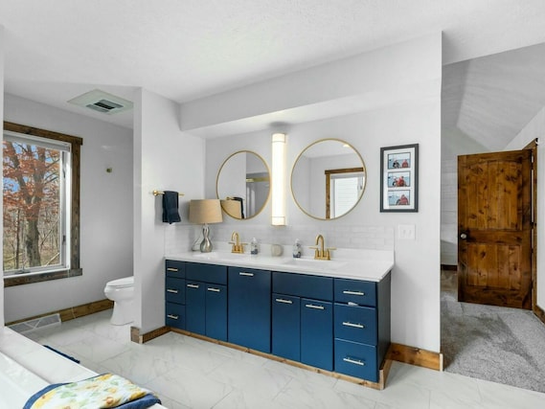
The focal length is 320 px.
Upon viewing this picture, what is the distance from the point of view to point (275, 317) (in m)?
2.61

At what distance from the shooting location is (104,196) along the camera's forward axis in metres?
4.11

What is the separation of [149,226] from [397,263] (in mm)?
2336

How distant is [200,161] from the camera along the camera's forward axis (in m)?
3.78

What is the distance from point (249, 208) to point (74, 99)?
218cm

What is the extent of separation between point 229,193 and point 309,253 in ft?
3.87

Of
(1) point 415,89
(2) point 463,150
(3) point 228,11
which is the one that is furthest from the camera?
(2) point 463,150

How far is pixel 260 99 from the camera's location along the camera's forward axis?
2910 millimetres

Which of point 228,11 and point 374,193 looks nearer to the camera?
point 228,11

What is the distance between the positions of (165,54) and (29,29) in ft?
2.80

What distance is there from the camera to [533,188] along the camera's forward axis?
3873 mm

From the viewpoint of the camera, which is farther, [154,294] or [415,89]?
[154,294]

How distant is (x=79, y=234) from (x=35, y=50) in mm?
2144

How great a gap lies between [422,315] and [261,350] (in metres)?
1.35

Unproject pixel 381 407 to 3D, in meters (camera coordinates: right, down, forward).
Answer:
(0.69, 1.28, 2.00)

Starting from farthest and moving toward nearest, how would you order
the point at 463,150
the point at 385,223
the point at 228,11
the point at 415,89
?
the point at 463,150, the point at 385,223, the point at 415,89, the point at 228,11

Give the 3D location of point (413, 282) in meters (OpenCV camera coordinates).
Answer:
(1.16, 0.64, 2.61)

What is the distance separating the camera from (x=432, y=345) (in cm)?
251

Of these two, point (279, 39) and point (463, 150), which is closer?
point (279, 39)

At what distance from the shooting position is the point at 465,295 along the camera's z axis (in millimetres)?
4292

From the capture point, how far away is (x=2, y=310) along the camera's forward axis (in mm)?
2046

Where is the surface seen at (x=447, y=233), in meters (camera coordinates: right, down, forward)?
(3.54, 0.58, 6.37)

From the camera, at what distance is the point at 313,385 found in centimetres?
226
